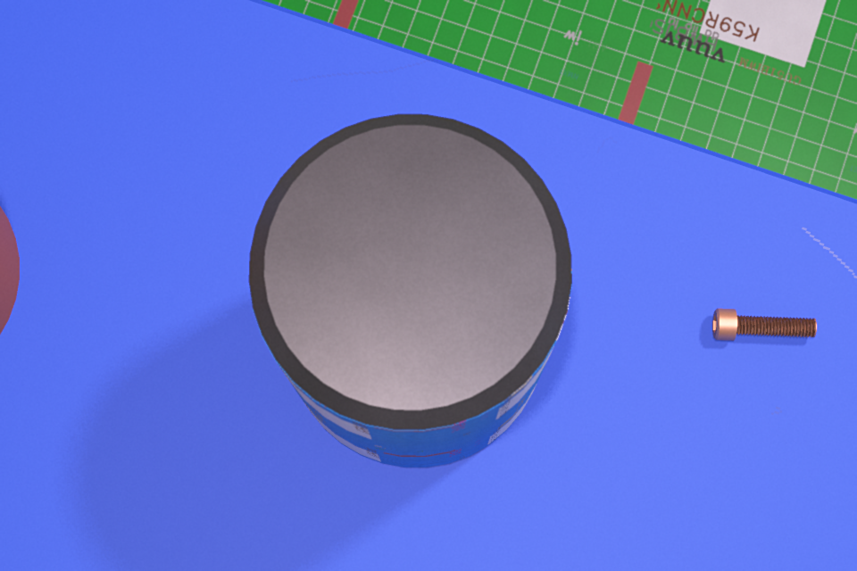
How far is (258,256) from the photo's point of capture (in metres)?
0.352

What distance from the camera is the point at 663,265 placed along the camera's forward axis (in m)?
0.462

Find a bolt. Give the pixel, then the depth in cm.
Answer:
[760,326], 45.1 cm

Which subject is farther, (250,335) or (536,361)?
(250,335)

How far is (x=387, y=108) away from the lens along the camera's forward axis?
18.60 inches

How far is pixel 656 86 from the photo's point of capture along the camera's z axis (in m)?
1.260

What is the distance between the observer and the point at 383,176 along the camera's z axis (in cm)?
35.4

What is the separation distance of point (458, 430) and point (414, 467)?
0.084 meters

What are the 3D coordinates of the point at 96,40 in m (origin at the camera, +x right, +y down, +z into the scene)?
(-0.102, -0.075, 0.477)

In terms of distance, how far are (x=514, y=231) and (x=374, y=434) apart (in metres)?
0.059

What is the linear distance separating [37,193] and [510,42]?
33.03 inches

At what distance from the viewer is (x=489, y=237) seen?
35.1 centimetres

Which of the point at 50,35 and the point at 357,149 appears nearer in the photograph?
the point at 357,149

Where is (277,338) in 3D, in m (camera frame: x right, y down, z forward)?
(-0.034, 0.012, 0.348)

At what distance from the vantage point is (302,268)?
0.350 m

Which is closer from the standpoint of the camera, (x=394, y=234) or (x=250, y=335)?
(x=394, y=234)

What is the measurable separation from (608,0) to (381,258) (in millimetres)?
965

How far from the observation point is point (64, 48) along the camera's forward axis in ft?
1.564
